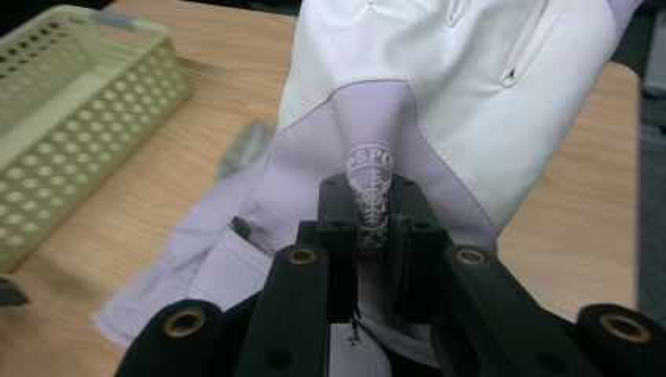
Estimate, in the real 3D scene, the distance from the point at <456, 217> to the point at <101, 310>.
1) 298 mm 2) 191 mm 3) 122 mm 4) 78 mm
1) 298 mm
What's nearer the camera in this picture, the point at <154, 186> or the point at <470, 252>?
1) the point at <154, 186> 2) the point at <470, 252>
2) the point at <470, 252>
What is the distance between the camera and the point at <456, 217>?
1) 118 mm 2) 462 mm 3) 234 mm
1) 118 mm
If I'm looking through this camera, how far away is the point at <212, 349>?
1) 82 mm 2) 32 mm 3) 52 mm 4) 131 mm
3) 52 mm
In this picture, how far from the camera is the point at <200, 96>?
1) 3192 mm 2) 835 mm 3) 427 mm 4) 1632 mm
3) 427 mm
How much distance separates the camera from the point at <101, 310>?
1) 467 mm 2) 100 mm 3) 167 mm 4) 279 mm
4) 279 mm
